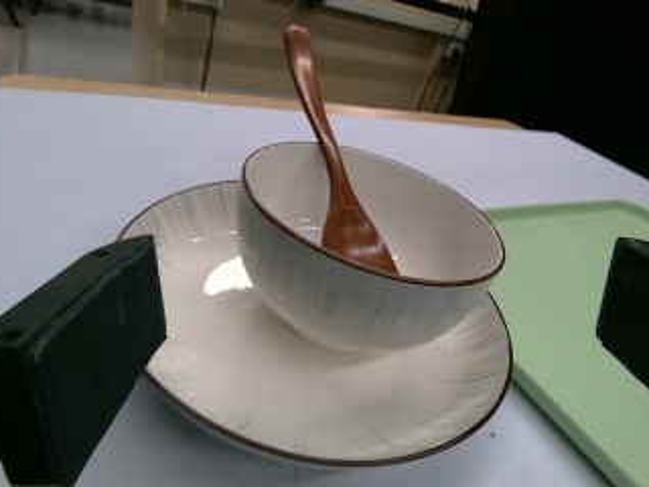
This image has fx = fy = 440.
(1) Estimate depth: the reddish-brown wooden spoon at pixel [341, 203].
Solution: About 21.8 cm from the camera.
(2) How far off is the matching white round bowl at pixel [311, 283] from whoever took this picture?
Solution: Roughly 15.6 cm.
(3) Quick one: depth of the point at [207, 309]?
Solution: About 21.1 cm.
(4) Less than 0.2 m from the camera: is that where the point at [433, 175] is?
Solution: no
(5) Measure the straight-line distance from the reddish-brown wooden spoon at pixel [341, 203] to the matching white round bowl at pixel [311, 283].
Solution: The distance is about 7.2 cm.
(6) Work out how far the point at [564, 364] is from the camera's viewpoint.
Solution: Depth: 24.6 cm.
